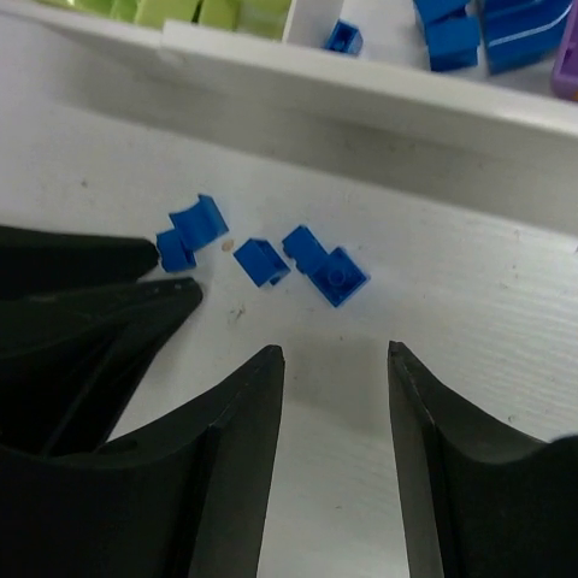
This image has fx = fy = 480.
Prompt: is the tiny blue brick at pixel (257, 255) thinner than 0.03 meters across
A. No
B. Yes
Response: B

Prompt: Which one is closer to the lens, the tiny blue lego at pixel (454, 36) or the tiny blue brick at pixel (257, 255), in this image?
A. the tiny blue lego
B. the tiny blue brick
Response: A

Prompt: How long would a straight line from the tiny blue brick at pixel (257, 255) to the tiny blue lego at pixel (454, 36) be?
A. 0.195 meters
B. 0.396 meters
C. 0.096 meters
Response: C

